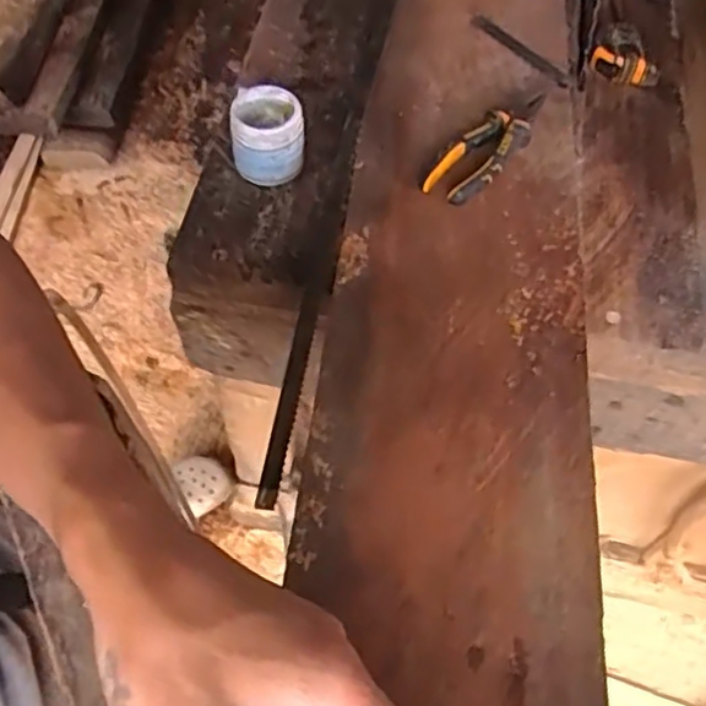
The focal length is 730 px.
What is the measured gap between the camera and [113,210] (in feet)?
5.82

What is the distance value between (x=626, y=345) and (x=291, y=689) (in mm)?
516

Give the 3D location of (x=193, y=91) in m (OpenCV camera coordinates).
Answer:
(-0.440, -0.719, 1.996)

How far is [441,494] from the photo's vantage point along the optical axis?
50.2 centimetres

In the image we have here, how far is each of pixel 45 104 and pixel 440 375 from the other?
1454mm

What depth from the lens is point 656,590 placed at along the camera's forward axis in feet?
3.98

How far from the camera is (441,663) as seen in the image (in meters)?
0.44

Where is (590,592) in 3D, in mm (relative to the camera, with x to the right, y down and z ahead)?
(151, 153, 463)

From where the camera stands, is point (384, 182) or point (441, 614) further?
point (384, 182)

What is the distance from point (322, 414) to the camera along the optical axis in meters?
0.54

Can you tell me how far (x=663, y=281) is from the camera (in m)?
0.70

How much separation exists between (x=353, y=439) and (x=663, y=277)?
37.5cm

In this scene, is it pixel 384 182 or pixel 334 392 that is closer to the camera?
pixel 334 392

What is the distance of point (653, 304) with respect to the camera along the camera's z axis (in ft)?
2.24

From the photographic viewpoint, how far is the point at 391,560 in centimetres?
47.7

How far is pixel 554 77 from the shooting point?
0.76 m

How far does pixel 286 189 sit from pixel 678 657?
3.637ft

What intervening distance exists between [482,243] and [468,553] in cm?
27.4

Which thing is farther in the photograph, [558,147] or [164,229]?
[164,229]

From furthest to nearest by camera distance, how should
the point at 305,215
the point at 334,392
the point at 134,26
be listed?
1. the point at 134,26
2. the point at 305,215
3. the point at 334,392

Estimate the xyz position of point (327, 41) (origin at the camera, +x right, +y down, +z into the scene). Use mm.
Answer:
(-30, -370, 861)

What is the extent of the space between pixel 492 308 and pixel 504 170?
158 millimetres

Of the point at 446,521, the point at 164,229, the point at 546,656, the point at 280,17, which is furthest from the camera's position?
the point at 164,229
